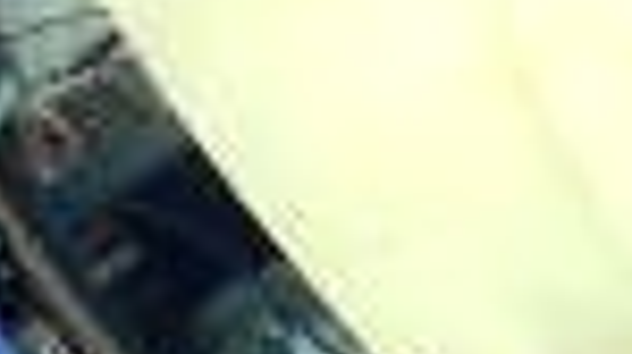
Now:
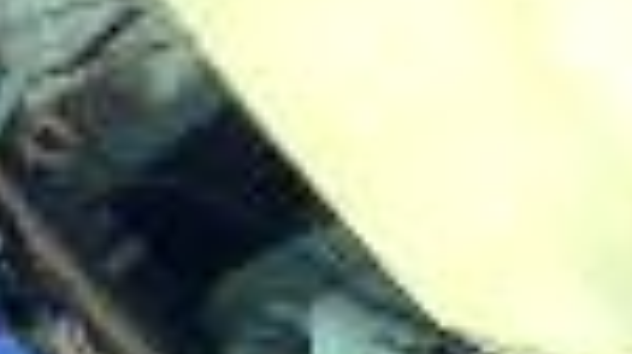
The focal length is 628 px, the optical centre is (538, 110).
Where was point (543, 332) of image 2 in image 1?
out of view
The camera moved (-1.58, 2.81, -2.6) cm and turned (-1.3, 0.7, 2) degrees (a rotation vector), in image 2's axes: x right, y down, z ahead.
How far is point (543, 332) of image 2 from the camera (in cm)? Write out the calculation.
In image 1: out of view, so can't triangulate
Depth ≈ 32.5 cm
